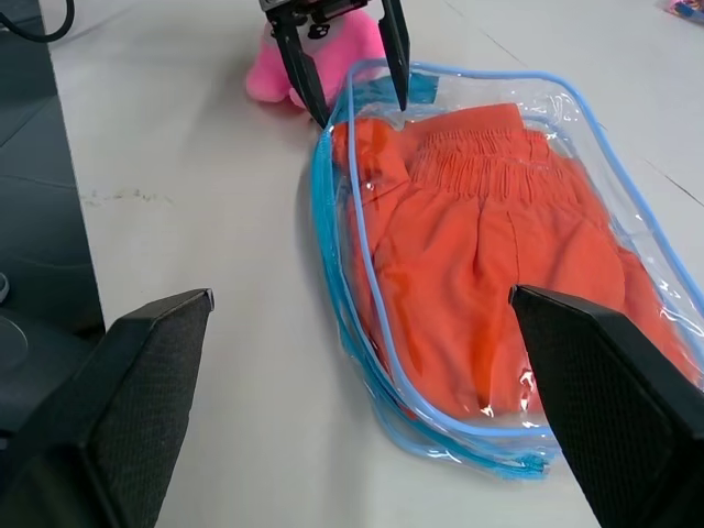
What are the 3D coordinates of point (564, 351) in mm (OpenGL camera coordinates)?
(41, -17, -80)

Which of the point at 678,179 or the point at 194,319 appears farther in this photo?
the point at 678,179

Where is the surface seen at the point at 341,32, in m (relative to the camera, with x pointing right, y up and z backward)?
(-0.003, 0.154, -0.286)

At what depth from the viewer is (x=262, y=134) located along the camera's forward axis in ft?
1.024

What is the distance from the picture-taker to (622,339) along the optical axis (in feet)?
0.223

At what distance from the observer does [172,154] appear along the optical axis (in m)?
0.296

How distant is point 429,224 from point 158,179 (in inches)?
6.97

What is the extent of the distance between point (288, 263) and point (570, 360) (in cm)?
18.4

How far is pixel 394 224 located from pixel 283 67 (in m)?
0.141

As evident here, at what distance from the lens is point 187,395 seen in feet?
0.282

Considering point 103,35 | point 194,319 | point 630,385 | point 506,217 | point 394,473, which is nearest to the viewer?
point 630,385

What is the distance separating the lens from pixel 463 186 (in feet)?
0.851

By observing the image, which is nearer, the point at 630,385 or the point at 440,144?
the point at 630,385

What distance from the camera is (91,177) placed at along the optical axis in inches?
10.76

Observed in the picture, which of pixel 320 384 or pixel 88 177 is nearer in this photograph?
pixel 320 384

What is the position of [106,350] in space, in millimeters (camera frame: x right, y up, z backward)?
(-37, -14, -67)

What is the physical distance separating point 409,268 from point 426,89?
17.6 centimetres

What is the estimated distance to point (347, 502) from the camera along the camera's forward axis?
6.97 inches

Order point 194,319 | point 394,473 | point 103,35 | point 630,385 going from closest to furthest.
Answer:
point 630,385
point 194,319
point 394,473
point 103,35

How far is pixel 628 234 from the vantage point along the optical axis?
0.885ft

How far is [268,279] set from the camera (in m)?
0.238

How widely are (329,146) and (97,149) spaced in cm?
16.1
